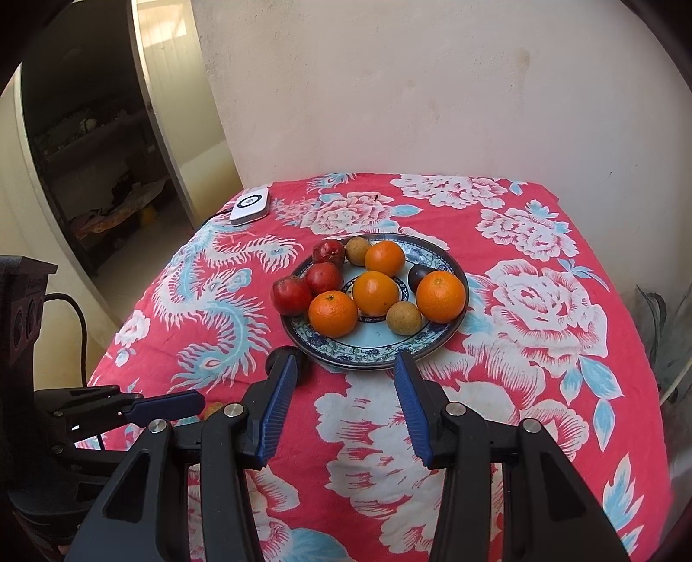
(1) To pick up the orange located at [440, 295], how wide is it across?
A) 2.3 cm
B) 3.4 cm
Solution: B) 3.4 cm
